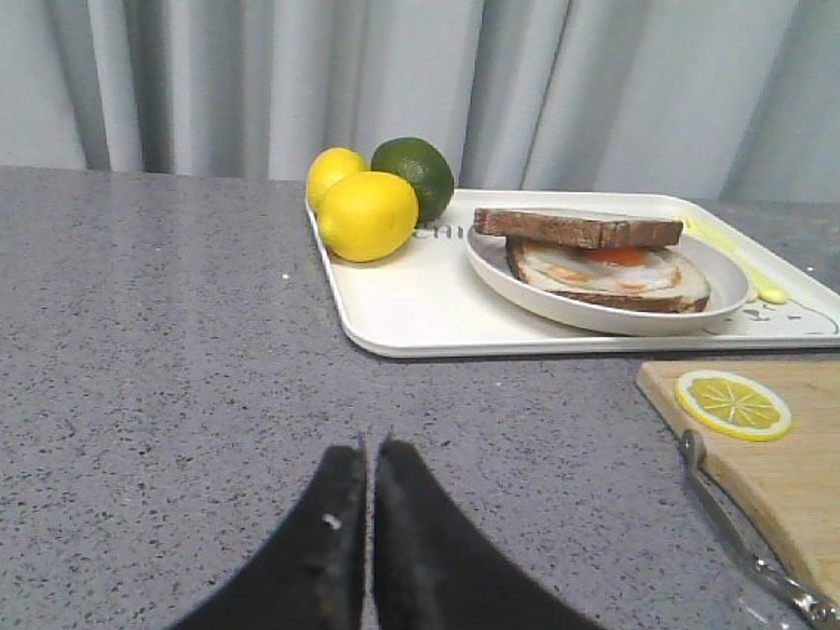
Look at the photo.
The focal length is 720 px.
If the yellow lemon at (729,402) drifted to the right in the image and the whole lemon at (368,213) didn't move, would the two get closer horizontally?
no
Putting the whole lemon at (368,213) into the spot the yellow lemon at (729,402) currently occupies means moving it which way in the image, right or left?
right
